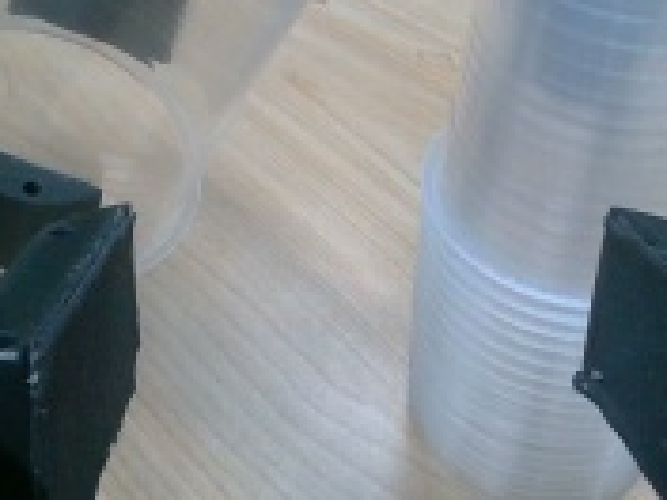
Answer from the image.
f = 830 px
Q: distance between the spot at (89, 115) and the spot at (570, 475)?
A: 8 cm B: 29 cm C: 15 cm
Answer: C: 15 cm
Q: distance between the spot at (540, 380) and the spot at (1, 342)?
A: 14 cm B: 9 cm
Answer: A: 14 cm
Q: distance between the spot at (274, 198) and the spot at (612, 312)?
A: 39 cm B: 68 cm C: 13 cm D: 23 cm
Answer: D: 23 cm
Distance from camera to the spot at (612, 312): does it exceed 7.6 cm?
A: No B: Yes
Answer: B: Yes
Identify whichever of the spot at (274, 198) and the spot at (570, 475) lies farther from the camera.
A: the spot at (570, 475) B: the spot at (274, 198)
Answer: B: the spot at (274, 198)
